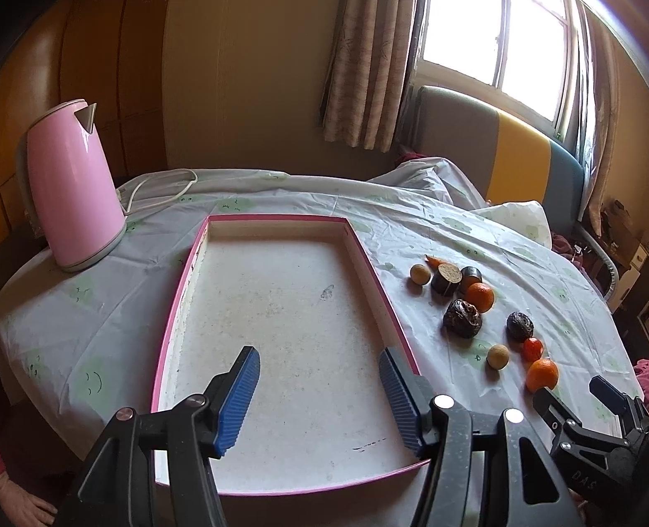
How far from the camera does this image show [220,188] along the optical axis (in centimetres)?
44.1

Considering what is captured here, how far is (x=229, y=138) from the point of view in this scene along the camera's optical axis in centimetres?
128.5

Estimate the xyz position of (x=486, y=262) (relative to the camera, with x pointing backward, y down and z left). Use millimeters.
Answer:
(-374, -7, -276)

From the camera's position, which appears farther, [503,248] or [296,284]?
[503,248]

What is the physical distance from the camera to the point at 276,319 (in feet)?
0.755

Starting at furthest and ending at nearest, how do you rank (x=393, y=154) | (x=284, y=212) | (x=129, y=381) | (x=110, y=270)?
(x=393, y=154) > (x=284, y=212) > (x=110, y=270) > (x=129, y=381)

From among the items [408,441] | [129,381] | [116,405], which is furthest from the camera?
[129,381]

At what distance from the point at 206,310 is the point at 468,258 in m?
0.388

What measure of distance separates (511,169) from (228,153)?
1.520 m

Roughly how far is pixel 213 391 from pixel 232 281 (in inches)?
7.64

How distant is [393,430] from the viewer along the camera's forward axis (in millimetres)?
158

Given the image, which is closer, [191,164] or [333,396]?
[333,396]

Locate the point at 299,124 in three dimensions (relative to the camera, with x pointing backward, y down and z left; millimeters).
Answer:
(-1188, -728, 124)

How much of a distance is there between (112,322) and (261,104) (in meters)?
1.329

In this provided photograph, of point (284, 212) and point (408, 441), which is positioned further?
point (284, 212)

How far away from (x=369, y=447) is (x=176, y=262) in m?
0.283

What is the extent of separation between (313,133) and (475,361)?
4.175ft

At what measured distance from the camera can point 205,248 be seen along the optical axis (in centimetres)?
29.4

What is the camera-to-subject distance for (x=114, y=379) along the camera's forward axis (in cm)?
15.0

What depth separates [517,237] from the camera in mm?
493

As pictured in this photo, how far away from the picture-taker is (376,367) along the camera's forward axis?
0.665 feet

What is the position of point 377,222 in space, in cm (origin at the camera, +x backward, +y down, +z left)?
(-41.3, -6.8, -8.7)

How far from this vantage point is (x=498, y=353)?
207 millimetres
